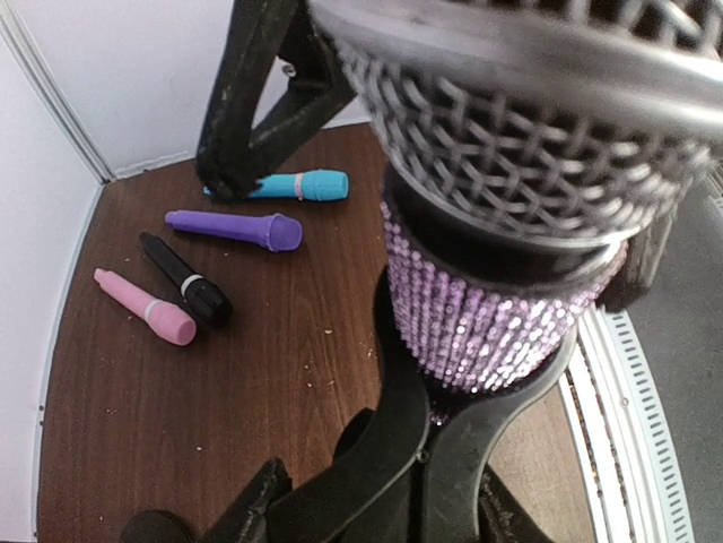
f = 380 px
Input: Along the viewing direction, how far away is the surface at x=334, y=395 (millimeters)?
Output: 401mm
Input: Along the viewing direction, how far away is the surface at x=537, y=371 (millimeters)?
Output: 83mm
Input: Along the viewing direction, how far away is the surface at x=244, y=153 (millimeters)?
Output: 89mm
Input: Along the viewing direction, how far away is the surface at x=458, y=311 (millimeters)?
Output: 63mm
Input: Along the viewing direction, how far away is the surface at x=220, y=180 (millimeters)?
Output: 84mm
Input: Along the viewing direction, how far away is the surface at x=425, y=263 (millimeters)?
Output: 61mm
